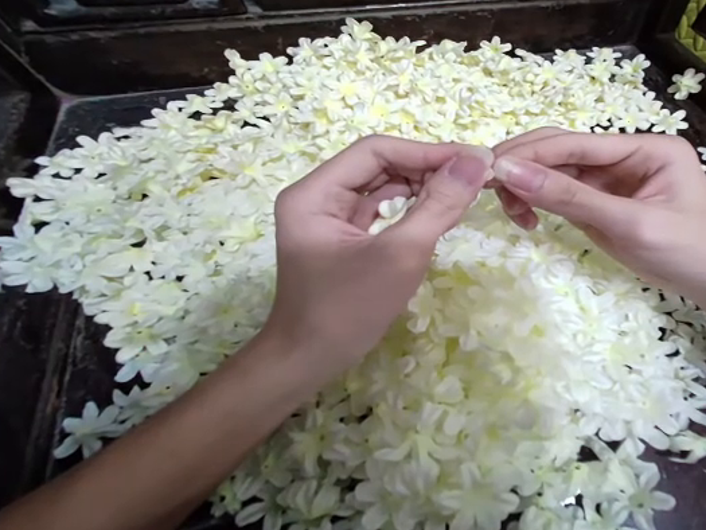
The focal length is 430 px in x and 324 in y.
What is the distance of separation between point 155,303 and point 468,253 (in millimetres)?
186

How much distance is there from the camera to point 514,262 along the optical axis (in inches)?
8.11

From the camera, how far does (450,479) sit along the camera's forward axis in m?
0.194

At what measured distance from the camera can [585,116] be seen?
0.315 metres

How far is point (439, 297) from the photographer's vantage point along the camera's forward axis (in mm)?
223

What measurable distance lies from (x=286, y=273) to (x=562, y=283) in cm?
13.1

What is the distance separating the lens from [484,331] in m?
0.194

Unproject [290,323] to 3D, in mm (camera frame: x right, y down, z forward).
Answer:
(-20, 27, 175)

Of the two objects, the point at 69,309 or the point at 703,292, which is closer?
the point at 703,292

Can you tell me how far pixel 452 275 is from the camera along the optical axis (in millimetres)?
225

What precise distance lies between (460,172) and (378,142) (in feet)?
0.115

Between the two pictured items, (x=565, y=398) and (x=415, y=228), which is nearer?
(x=415, y=228)

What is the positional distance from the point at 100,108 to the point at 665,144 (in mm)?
452

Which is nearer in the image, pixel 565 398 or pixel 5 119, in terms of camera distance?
pixel 565 398

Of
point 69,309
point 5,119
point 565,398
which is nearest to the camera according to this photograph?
point 565,398

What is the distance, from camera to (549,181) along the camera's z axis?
15.1 cm

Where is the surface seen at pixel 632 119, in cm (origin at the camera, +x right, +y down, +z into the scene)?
(24.0, -16.8, 31.5)

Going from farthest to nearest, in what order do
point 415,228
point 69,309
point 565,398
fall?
point 69,309
point 565,398
point 415,228

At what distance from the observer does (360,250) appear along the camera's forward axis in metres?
0.158

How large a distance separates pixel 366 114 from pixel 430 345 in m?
0.210

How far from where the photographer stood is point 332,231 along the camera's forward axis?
167 mm

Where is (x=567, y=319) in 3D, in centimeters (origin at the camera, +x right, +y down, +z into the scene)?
(10.1, 3.6, 19.7)

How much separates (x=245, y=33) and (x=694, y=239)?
39.8 centimetres
